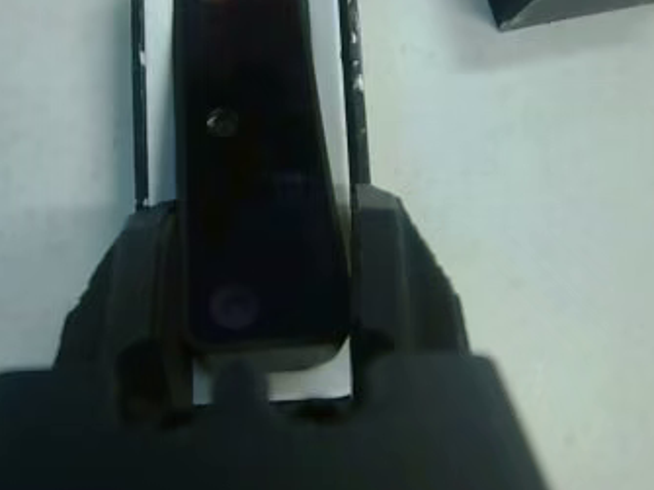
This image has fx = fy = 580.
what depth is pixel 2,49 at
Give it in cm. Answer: 12.9
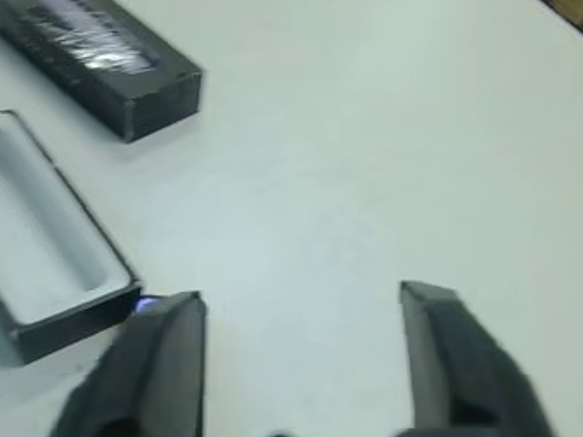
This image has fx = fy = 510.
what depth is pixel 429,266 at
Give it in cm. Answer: 27.5
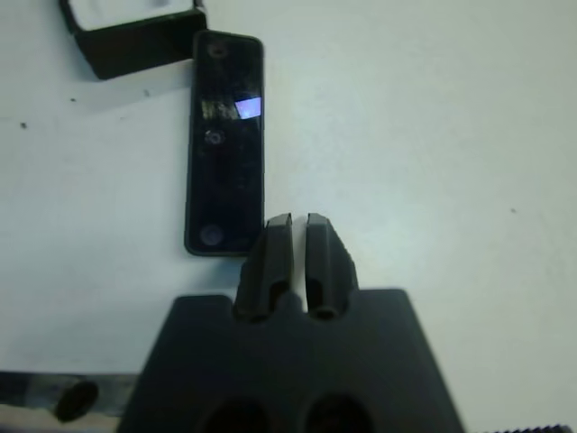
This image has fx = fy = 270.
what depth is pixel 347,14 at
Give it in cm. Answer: 14.0
